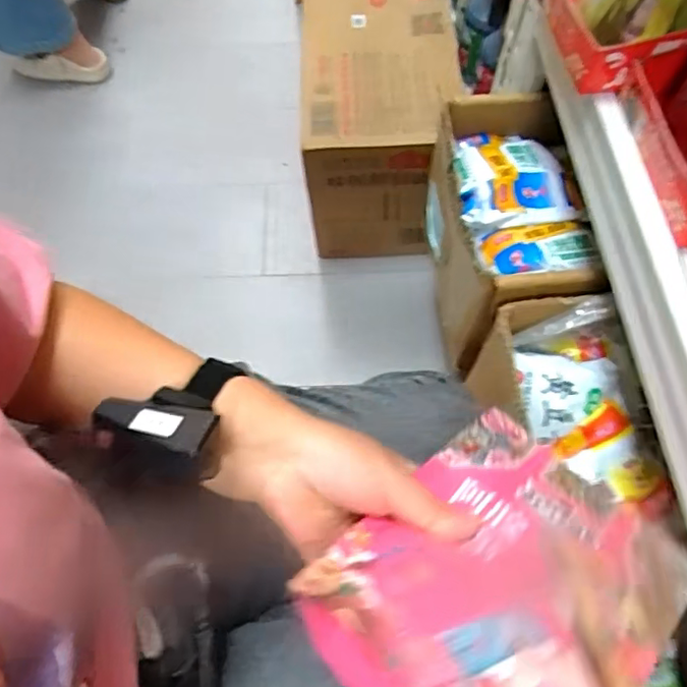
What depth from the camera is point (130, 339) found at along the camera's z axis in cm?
36.6

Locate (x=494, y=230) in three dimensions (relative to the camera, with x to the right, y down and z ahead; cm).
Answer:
(15.9, -12.4, 63.1)

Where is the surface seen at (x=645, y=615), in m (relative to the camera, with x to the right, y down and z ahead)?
(0.161, 0.141, 0.355)

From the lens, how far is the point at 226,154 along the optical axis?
1.19 m

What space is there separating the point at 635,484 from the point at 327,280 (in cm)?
62.6

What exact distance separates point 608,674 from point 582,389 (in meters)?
0.30

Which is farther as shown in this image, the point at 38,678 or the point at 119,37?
the point at 119,37

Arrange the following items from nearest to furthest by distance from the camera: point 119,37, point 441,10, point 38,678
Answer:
point 38,678 → point 441,10 → point 119,37

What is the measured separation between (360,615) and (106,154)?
3.627 ft

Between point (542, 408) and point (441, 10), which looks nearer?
point (542, 408)

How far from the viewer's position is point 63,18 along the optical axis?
105.6 cm

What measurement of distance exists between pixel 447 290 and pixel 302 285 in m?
0.39

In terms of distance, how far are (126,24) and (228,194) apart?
646mm

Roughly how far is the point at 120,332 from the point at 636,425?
0.46 m

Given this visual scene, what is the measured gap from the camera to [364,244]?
1031 mm

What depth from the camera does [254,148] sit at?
1.20 metres

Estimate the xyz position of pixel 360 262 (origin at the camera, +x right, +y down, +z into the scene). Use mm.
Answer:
(29, -153, 1061)

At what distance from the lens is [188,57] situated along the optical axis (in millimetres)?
1376

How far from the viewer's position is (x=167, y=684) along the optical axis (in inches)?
14.69

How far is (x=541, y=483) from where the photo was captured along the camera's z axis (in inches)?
16.21

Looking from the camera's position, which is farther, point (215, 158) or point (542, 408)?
point (215, 158)

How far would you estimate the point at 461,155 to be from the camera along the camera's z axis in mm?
689

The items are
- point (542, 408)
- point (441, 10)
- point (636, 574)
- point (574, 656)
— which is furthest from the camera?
point (441, 10)
